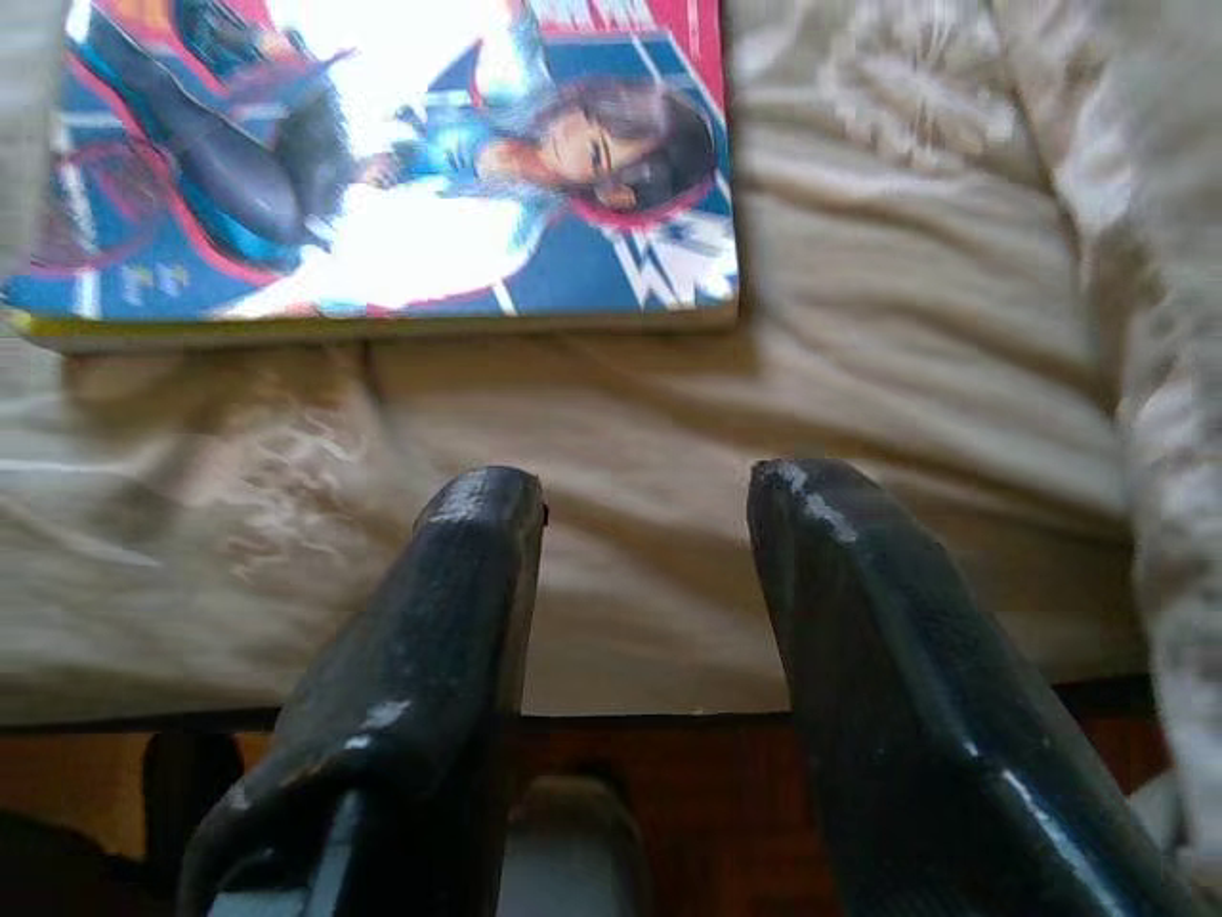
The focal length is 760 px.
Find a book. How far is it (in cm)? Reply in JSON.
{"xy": [302, 170], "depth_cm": 22.6}
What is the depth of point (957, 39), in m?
0.23
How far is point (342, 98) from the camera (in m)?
0.23
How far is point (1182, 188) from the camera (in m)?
0.17
